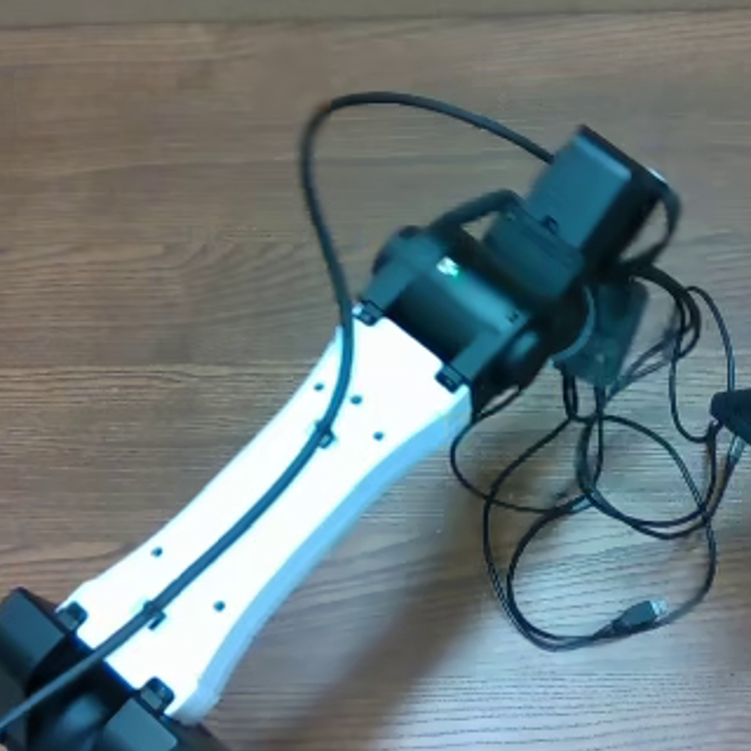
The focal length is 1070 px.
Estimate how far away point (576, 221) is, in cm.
50.4
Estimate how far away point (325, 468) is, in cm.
43.3
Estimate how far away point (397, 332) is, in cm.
45.4
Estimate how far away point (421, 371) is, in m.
0.447
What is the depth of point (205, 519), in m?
0.425
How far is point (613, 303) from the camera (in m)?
0.626
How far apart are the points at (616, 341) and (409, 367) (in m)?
0.210
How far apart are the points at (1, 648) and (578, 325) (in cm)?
32.3
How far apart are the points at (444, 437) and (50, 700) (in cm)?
20.0
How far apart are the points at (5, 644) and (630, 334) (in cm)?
36.9
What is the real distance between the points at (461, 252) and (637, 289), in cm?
18.2
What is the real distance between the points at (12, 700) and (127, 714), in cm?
5.8
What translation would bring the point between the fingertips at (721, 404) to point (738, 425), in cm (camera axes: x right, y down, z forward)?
0.8, 1.3, -1.0
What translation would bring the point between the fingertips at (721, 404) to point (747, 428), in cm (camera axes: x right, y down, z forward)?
1.3, 1.5, -1.4
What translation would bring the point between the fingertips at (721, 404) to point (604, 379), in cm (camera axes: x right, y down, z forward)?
-8.5, -1.7, -7.3
